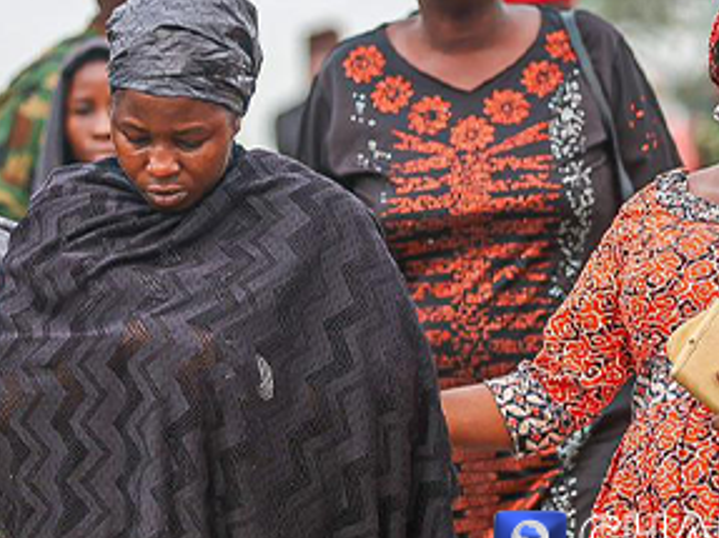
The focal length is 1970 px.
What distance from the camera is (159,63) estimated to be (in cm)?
334

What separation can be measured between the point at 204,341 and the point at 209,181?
299mm

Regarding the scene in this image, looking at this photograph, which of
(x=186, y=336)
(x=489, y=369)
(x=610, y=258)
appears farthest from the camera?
(x=489, y=369)

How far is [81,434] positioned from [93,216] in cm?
40

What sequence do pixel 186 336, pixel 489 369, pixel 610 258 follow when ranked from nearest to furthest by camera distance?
pixel 186 336 → pixel 610 258 → pixel 489 369

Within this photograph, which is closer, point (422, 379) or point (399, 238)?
point (422, 379)

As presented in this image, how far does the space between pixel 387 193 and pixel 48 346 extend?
65.5 inches

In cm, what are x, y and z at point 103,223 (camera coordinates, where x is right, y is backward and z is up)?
(-45, -349, 8)

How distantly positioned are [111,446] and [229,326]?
0.95 ft

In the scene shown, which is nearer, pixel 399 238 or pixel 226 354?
pixel 226 354

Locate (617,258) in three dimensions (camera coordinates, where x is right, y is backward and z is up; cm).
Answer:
(52, -399, 2)

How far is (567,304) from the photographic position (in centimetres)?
407

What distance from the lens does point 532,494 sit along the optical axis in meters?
4.98

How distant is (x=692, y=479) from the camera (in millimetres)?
3761

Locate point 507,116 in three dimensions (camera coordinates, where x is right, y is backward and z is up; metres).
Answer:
(0.37, -4.99, 0.39)

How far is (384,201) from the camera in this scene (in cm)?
493

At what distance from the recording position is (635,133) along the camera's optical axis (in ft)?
16.4

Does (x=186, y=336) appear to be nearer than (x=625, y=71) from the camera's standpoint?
Yes

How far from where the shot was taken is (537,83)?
5.02 meters

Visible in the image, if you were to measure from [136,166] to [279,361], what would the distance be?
16.5 inches

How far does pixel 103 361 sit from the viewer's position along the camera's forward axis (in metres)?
3.39

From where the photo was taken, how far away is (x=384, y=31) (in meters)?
5.28

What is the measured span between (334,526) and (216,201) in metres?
0.61
